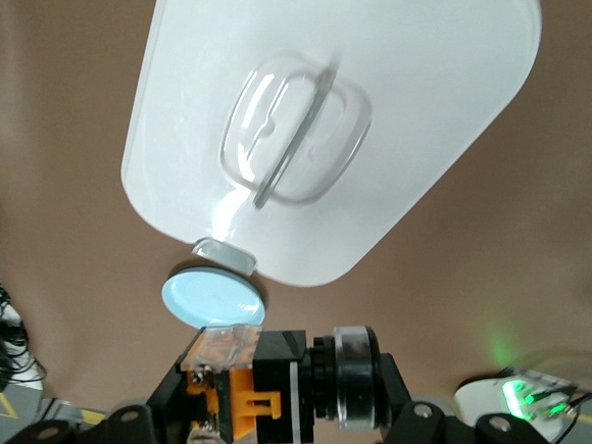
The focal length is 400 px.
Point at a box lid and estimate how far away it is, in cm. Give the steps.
Position in the image: (391, 152)
Edge pixels: (129, 132), (482, 132)
Apparent size = 482 - 129 = 353 px
Real size ≈ 27.9 cm
Distance from the camera = focal length · real size / apparent size = 400 · 27.9 / 353 = 31.6 cm
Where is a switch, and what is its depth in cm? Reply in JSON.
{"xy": [253, 392], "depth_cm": 12.1}
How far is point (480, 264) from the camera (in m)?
0.59
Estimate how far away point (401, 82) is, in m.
0.27
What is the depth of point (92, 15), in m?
0.41
